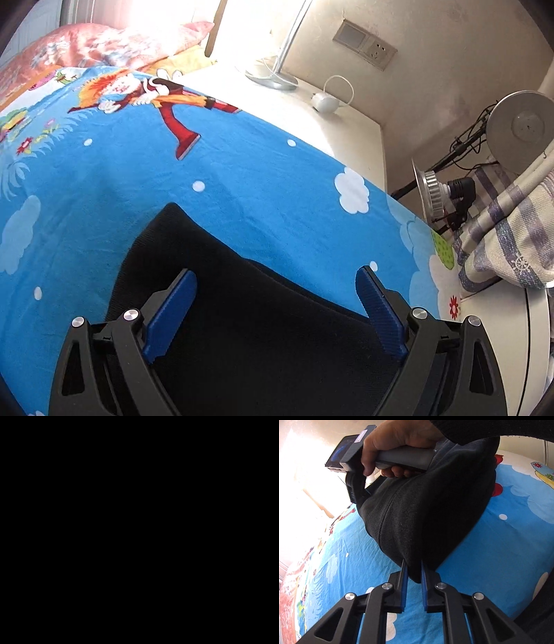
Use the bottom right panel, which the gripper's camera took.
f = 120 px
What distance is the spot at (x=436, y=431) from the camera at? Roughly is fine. 10 centimeters
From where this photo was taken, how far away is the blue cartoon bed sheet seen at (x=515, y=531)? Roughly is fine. 11 centimeters
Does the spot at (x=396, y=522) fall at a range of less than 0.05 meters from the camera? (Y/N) N
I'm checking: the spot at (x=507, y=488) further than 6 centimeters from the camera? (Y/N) Y
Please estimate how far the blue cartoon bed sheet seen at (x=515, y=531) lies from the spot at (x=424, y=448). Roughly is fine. 15 centimeters
